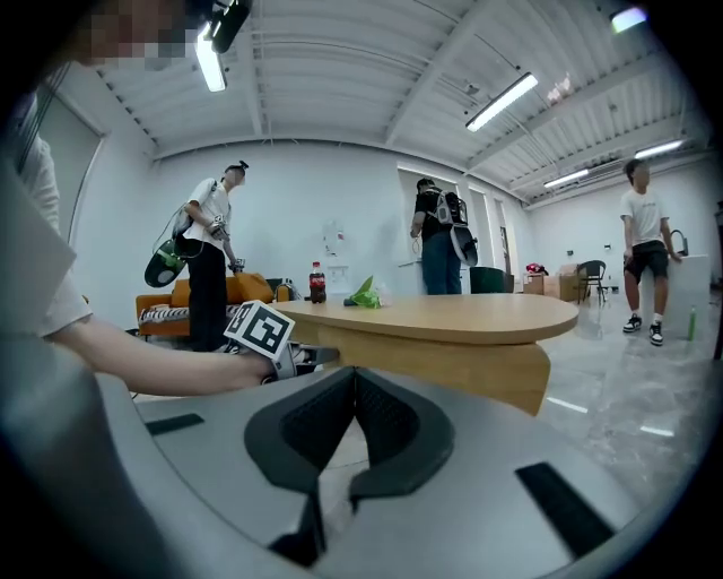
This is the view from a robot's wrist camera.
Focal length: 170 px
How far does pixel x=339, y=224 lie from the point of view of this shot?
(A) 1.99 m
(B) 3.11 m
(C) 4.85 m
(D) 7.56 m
A
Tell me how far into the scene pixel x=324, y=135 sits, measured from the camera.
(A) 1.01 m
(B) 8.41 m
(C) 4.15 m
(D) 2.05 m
D
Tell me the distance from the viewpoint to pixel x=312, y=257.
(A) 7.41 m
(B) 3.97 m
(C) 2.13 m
C
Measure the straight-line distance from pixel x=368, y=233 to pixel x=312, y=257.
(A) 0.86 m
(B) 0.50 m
A
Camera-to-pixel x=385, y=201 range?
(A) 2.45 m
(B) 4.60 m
A
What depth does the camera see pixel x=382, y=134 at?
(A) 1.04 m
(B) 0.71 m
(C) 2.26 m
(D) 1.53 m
C
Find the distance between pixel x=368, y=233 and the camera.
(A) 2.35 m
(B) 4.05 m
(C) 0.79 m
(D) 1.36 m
A
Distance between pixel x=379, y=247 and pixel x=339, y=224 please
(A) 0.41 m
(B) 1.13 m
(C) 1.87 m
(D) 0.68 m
D
